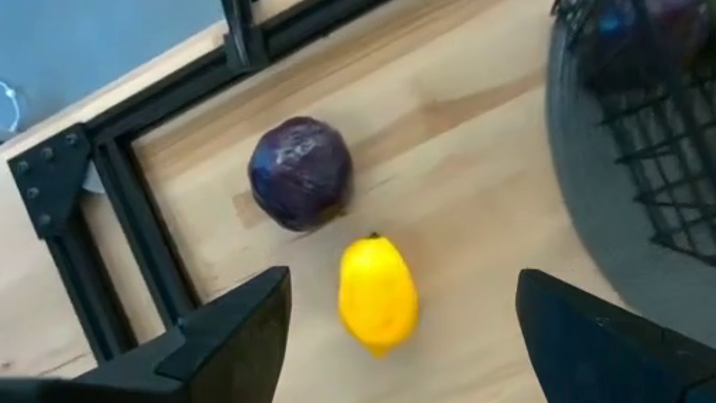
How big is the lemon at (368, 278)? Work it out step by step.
Real size ≈ 6.5 cm
Edges: (353, 241), (396, 346)
Size in the image = √((396 - 353)² + (346 - 241)²) = 113 px
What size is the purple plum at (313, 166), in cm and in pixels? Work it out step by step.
Real size ≈ 6.2 cm
Edges: (255, 201), (347, 146)
Size in the image = √((347 - 255)² + (201 - 146)²) = 107 px
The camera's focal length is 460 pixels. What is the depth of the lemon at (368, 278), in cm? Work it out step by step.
Distance from the camera = focal length · real size / size in the image = 460 · 6.5 / 113 = 26.5 cm
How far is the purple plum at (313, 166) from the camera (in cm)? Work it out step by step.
Distance from the camera = focal length · real size / size in the image = 460 · 6.2 / 107 = 26.7 cm
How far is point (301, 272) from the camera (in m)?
0.308
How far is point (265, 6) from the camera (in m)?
0.307
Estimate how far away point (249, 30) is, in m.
0.295
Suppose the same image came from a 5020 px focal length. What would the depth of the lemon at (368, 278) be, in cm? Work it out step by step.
Distance from the camera = focal length · real size / size in the image = 5020 · 6.5 / 113 = 288.8 cm
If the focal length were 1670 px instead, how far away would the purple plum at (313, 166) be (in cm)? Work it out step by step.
Distance from the camera = focal length · real size / size in the image = 1670 · 6.2 / 107 = 96.8 cm
